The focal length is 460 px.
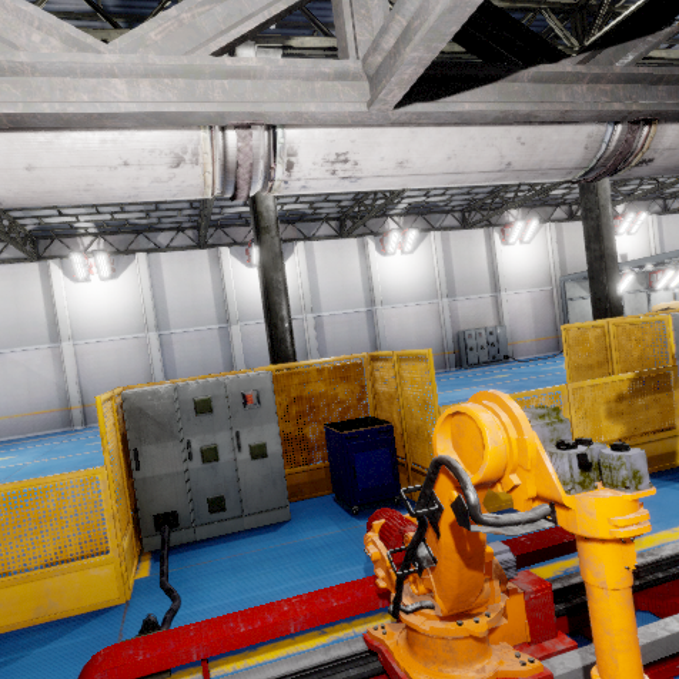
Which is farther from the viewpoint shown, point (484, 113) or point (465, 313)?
point (465, 313)

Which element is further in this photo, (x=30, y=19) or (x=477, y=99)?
(x=477, y=99)

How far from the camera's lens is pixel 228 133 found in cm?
184

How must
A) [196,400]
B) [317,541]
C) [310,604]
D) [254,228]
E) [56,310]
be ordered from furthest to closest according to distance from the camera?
1. [56,310]
2. [254,228]
3. [196,400]
4. [317,541]
5. [310,604]

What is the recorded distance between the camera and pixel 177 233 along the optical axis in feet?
73.2

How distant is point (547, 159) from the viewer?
248 cm

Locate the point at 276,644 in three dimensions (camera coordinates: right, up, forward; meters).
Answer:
(-0.56, -2.62, 3.74)

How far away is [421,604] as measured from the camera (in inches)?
109

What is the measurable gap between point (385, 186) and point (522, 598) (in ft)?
8.74

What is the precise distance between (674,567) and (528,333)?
26621 millimetres

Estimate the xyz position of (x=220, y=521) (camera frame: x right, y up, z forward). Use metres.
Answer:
(-1.70, -2.58, 6.17)

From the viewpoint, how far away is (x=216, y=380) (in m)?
6.25

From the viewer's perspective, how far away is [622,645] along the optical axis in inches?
65.8

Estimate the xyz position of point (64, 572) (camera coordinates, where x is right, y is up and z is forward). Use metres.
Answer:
(-2.88, -2.45, 4.37)

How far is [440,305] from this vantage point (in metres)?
27.0

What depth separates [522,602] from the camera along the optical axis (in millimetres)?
2967

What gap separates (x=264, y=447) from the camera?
6.38 metres

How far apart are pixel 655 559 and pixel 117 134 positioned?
4.86 m

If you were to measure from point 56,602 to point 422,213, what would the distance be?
84.8ft

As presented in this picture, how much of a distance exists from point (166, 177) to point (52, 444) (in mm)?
18484

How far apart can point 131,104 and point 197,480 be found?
17.8 feet

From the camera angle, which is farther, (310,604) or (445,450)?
(310,604)

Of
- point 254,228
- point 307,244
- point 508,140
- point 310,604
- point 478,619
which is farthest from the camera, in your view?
point 307,244
